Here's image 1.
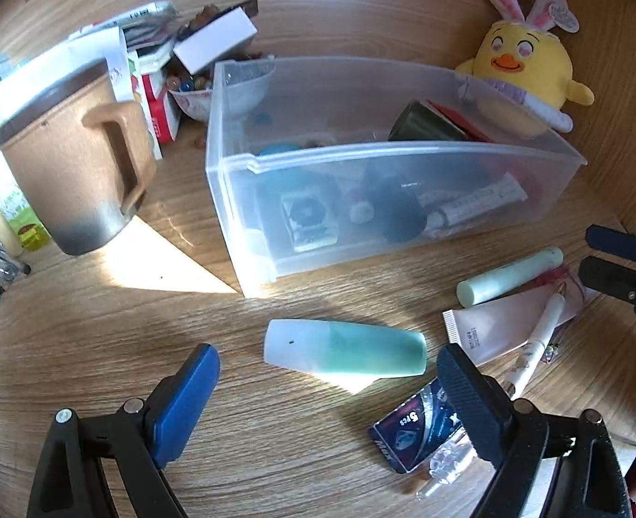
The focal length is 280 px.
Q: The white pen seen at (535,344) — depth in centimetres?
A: 10.6 centimetres.
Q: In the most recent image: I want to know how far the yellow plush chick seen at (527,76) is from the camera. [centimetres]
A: 22.0 centimetres.
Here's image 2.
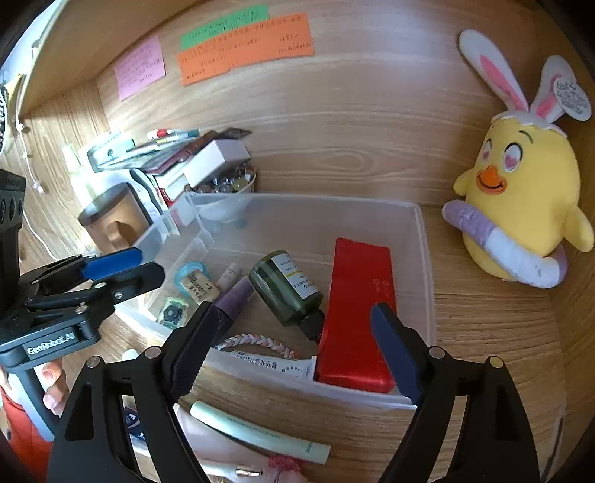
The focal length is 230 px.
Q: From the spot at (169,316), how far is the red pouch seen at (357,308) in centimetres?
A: 17.6 centimetres.
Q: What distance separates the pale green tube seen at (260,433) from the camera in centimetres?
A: 11.8 centimetres.
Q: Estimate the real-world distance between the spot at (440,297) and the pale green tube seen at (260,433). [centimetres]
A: 19.6 centimetres.
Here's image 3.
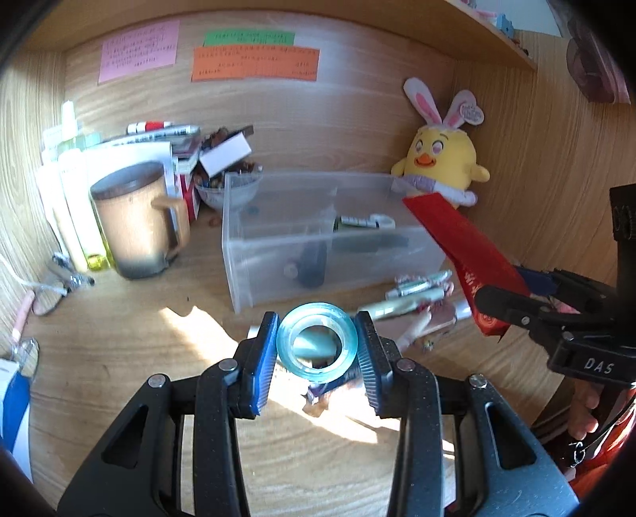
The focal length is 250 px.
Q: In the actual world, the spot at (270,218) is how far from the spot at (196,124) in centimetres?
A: 20.9 centimetres.
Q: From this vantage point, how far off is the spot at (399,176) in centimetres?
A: 47.8 centimetres.
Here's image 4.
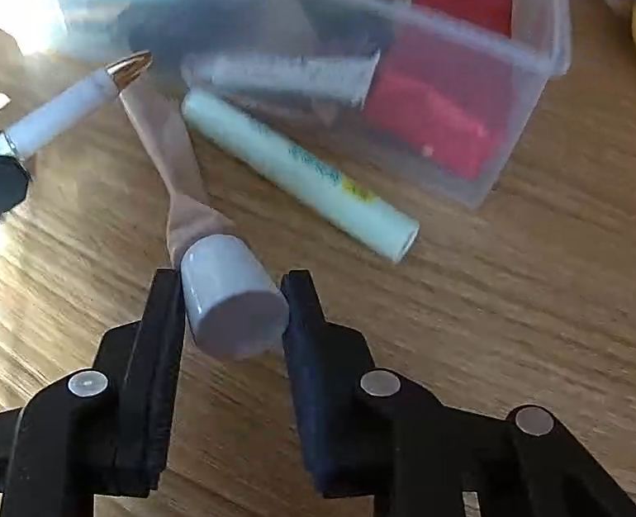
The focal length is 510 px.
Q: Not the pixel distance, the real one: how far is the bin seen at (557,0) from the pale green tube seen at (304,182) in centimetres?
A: 11.9 centimetres.
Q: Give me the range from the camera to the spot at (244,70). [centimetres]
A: 19.0 centimetres.
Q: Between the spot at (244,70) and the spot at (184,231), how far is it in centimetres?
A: 8.9 centimetres.
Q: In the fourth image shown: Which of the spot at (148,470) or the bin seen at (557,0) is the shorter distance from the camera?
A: The spot at (148,470).
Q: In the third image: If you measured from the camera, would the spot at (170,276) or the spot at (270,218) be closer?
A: The spot at (170,276).
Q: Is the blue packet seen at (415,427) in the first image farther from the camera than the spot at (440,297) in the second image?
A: No.
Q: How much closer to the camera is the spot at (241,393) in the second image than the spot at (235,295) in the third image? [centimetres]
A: 5.0 centimetres.
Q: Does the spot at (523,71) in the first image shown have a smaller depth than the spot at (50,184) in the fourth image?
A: No.
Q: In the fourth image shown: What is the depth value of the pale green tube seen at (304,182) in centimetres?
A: 17.8 centimetres.
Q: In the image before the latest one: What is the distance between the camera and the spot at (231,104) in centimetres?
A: 32.3 centimetres.
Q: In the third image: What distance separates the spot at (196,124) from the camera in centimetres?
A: 32.1 centimetres.
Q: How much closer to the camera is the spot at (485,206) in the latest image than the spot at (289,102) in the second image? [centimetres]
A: 6.0 centimetres.
